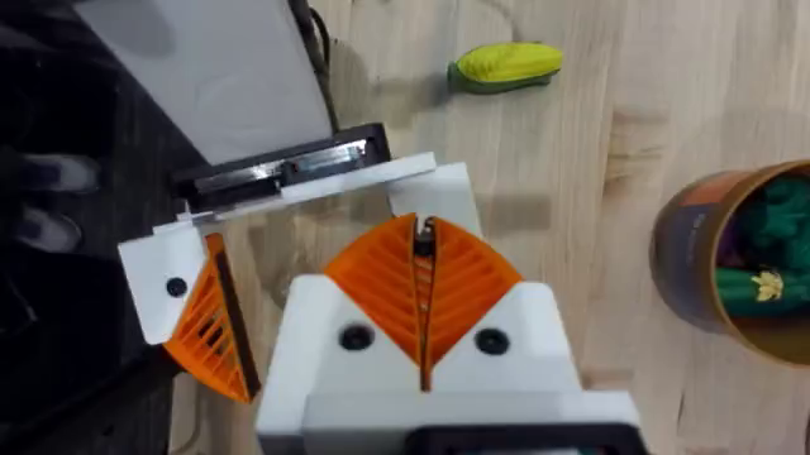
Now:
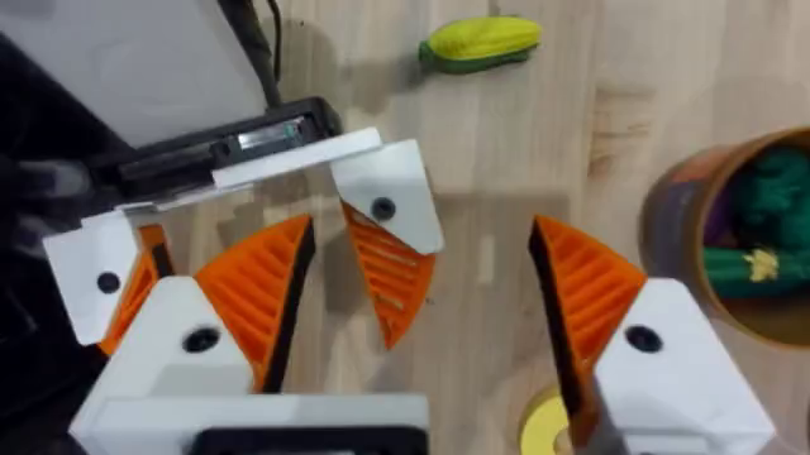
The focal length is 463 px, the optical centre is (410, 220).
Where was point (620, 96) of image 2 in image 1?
[636, 121]
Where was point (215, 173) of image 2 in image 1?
[284, 189]
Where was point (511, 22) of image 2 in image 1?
[535, 48]
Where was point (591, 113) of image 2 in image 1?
[608, 136]
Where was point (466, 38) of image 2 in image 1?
[493, 62]
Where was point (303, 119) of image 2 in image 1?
[365, 142]
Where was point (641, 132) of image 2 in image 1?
[654, 155]
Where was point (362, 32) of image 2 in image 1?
[392, 51]
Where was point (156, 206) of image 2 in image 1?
[215, 216]
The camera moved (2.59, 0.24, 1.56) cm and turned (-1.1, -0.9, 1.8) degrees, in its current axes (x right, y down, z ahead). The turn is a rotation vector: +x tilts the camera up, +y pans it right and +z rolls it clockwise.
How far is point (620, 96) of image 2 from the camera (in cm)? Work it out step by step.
Same point in image 1: (636, 121)
Lens distortion: small
With the camera's turn undone = (636, 121) rotated by (1.1, 0.9, -1.8) degrees = (643, 104)
Disparity in x = 643 - 620 = 23 px
Pixels from centre = 643 - 410 = 233 px
Depth = (focal length × move right - pixels from centre × move ahead) / disparity = (463 × 2.59 - 233 × 1.56) / 23 = (1199.17 - 363.48) / 23 = 835.69 / 23 = 36.3 cm
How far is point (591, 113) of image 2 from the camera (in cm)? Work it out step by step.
Same point in image 1: (608, 136)
Lens distortion: small
With the camera's turn undone = (608, 136) rotated by (1.1, 0.9, -1.8) degrees = (615, 120)
Disparity in x = 615 - 591 = 24 px
Pixels from centre = 615 - 410 = 205 px
Depth = (focal length × move right - pixels from centre × move ahead) / disparity = (463 × 2.59 - 205 × 1.56) / 24 = (1199.17 - 319.8) / 24 = 879.37 / 24 = 36.6 cm
